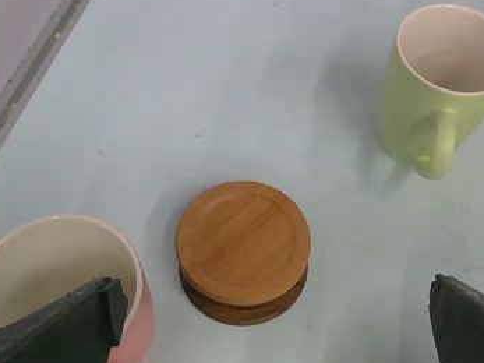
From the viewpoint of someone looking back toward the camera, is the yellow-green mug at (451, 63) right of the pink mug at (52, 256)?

No.

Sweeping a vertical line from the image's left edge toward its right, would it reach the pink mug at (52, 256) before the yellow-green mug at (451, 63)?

Yes.

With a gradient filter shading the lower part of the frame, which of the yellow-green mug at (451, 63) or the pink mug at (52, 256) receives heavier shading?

The pink mug.

